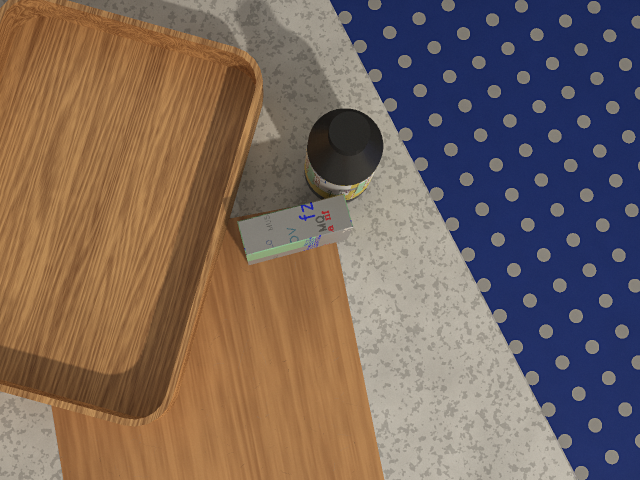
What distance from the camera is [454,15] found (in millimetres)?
1544

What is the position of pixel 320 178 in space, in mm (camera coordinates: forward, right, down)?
(753, 0, -48)

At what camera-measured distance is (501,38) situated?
1.54 metres

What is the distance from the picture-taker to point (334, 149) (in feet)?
2.32

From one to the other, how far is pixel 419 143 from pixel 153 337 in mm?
802

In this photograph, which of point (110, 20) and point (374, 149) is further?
point (110, 20)

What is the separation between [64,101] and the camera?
2.715 ft

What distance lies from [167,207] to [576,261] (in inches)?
33.93

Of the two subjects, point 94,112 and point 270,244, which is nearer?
point 270,244

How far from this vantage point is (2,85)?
0.83m

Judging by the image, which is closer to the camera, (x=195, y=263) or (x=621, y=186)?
(x=195, y=263)

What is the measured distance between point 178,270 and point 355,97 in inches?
8.41

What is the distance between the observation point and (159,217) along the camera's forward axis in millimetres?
818

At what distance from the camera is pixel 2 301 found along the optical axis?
2.634 feet

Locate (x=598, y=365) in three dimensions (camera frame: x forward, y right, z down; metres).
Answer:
(1.480, 0.425, 0.191)

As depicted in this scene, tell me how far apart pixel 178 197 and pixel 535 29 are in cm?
91.2

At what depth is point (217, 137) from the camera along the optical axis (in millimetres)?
829
